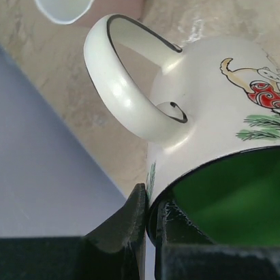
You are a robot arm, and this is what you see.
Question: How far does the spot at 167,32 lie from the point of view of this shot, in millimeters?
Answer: 333 mm

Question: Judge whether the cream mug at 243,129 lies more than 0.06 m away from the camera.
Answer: Yes

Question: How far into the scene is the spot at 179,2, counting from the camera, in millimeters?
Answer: 317 mm

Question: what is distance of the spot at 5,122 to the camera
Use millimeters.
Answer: 434 mm

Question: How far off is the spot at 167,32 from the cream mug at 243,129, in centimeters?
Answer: 27.0 cm

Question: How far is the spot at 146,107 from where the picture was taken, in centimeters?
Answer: 10.0 cm

